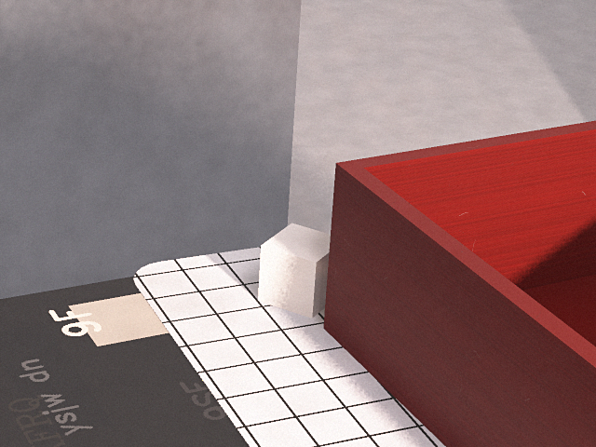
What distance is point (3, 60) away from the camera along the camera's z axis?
222.0 cm

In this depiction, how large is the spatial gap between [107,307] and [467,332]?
6.88 inches

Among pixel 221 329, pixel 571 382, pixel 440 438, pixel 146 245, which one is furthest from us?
pixel 146 245

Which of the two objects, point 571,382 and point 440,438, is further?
point 440,438

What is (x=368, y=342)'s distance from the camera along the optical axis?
631mm

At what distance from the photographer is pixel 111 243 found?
2.425 metres

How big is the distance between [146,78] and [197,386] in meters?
1.747

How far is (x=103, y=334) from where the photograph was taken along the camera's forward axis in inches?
25.55

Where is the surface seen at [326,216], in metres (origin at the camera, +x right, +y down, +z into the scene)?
(0.050, -0.012, 2.835)

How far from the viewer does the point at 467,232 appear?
0.668 meters

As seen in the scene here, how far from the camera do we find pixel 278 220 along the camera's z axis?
254.6 cm

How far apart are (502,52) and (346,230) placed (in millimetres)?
3093

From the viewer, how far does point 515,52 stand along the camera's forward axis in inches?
144.56

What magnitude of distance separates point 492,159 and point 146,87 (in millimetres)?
1716

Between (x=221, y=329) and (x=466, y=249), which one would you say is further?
(x=221, y=329)

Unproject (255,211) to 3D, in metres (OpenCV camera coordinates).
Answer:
(-0.067, -0.018, 2.519)

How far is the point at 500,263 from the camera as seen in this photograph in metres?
0.685
